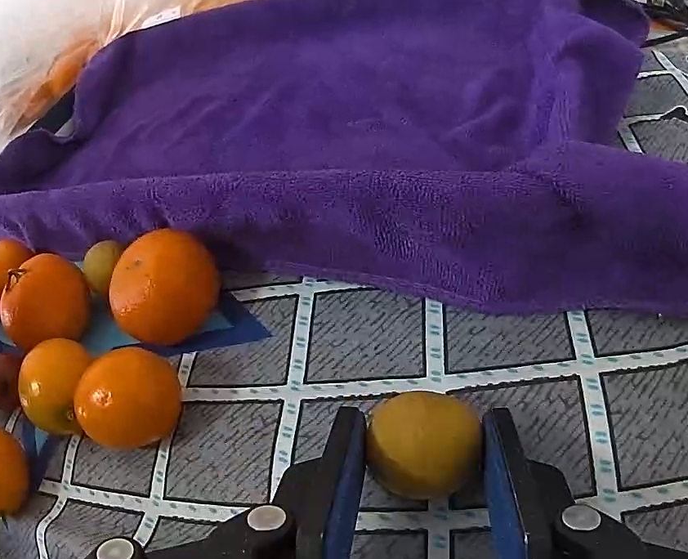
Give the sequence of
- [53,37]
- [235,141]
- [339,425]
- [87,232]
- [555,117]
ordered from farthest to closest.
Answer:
[53,37], [235,141], [87,232], [555,117], [339,425]

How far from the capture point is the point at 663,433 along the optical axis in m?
0.105

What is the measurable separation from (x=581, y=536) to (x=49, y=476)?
6.72 inches

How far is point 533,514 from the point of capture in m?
0.072

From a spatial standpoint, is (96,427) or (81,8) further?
(81,8)

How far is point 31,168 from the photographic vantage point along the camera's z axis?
280mm

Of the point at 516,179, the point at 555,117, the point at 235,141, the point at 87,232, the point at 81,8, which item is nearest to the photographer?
the point at 516,179

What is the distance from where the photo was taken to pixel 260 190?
15.7cm

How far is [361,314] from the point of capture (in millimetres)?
158

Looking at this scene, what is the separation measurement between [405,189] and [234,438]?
0.286 feet

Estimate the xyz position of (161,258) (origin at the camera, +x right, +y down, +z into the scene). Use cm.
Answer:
(-6.1, -0.7, 16.0)

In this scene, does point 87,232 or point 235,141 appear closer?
point 87,232

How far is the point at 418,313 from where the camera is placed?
153 millimetres

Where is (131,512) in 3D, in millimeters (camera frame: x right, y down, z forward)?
(-67, 69, 132)

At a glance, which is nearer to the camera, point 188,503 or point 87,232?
point 188,503

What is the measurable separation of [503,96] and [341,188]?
0.113m

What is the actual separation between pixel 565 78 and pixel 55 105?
0.328 metres

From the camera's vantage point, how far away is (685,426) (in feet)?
0.339

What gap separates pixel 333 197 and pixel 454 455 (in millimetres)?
82

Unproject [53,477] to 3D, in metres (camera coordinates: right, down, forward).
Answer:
(-0.107, 0.068, 0.149)

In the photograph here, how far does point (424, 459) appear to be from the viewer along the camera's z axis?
0.101 m

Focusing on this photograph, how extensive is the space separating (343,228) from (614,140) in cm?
12.0

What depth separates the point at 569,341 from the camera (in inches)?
5.14
